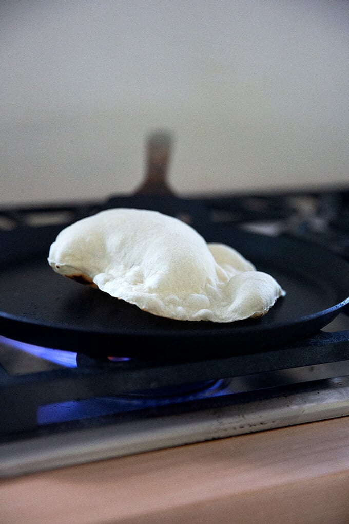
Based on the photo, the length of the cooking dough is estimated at 0.14 m.
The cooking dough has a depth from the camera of 0.46 m.
